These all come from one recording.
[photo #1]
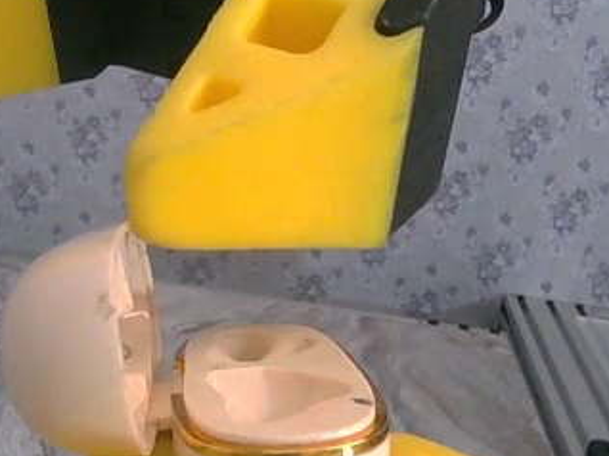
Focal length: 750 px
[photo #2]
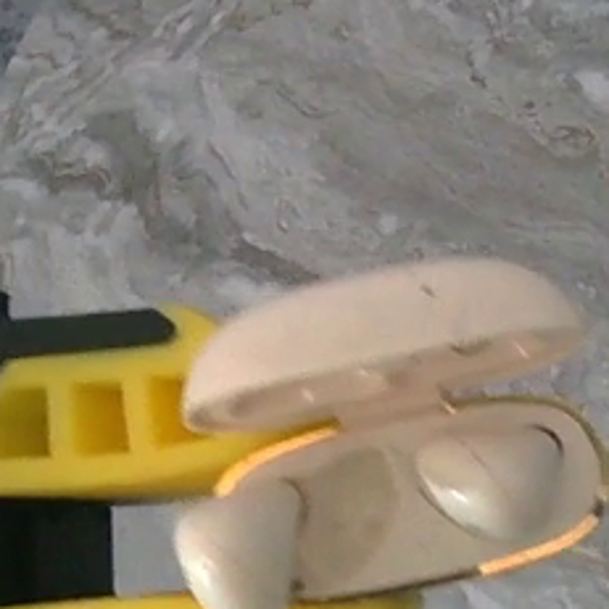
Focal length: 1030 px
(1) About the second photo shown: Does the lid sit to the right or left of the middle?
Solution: Right
